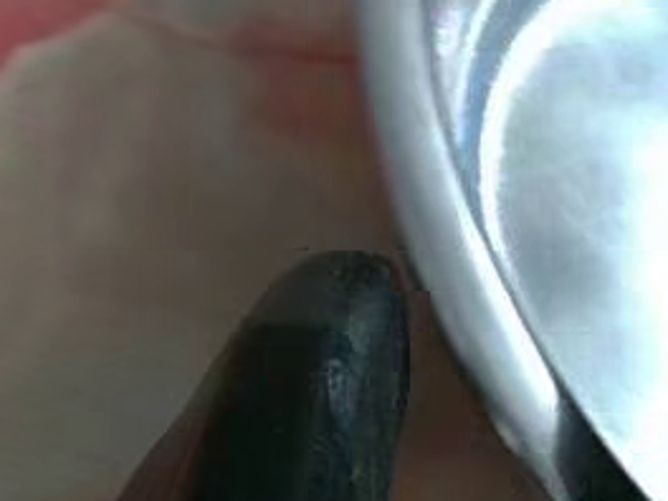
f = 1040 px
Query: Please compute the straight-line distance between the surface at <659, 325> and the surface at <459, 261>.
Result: 6.3cm
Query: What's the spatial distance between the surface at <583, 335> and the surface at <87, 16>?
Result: 8.3cm
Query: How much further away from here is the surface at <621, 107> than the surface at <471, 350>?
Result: 6.9cm
